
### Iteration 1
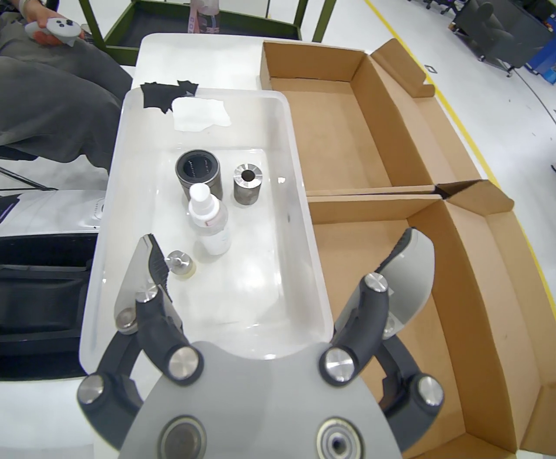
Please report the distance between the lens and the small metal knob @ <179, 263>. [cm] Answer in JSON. {"result_cm": 22.4}
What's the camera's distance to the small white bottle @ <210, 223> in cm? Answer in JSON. {"result_cm": 19.1}
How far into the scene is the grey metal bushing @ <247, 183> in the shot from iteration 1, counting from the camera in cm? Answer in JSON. {"result_cm": 26.7}
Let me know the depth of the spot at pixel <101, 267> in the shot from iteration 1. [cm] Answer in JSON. {"result_cm": 16.2}

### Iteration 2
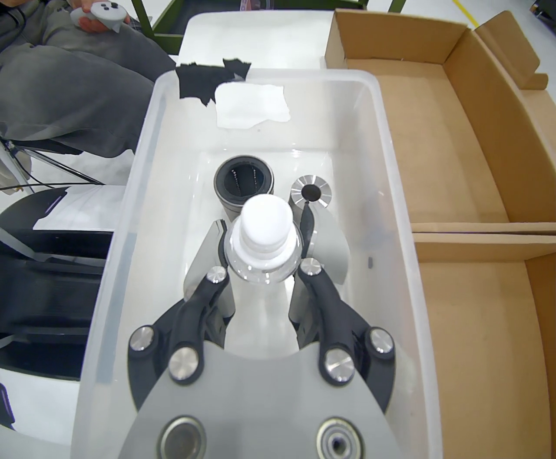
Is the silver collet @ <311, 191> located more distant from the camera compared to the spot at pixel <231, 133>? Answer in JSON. {"result": false}
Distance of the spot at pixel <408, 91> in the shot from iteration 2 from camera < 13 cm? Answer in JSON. {"result": false}

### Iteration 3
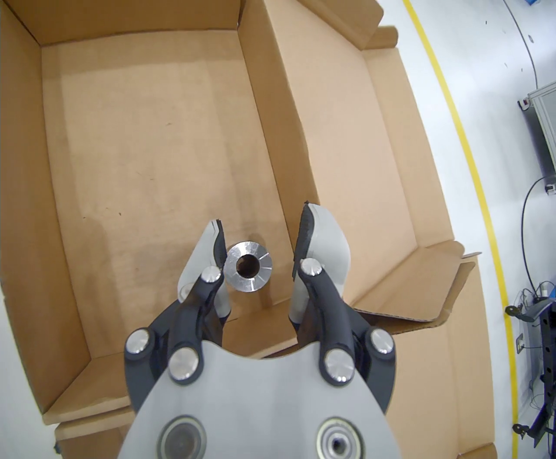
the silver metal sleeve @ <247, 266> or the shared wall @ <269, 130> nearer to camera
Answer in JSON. {"result": "silver metal sleeve"}
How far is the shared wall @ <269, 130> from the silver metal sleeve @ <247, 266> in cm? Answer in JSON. {"result_cm": 13.8}

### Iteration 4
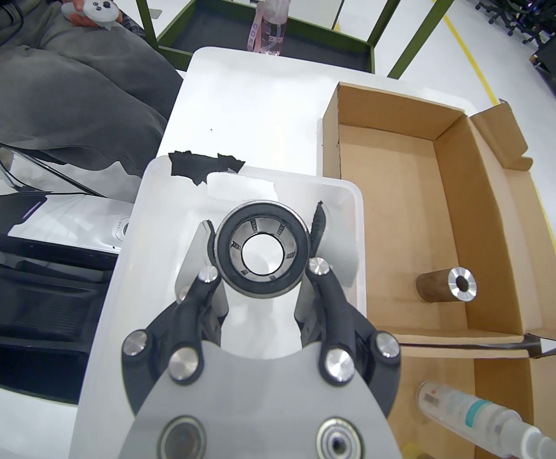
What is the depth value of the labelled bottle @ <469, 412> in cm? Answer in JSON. {"result_cm": 16.1}
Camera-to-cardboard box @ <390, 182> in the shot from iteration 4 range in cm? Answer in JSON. {"result_cm": 31.7}
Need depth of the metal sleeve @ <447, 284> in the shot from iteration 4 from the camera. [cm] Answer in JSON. {"result_cm": 22.1}
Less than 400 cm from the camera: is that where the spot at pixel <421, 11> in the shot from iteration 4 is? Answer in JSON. {"result": true}
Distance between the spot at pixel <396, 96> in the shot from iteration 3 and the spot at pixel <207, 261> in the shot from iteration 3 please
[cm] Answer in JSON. {"result_cm": 36.5}
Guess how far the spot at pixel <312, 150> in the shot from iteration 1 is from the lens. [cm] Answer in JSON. {"result_cm": 36.7}
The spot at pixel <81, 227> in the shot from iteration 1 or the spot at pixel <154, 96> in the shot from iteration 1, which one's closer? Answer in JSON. {"result": "spot at pixel <154, 96> in the shot from iteration 1"}
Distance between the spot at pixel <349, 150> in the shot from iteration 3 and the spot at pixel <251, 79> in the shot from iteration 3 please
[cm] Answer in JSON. {"result_cm": 13.0}
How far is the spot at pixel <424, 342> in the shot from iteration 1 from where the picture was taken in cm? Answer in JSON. {"result_cm": 27.1}
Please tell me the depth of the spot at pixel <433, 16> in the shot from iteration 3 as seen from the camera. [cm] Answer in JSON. {"result_cm": 136.9}
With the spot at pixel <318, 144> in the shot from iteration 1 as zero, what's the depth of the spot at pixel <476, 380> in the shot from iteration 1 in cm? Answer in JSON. {"result_cm": -14.2}
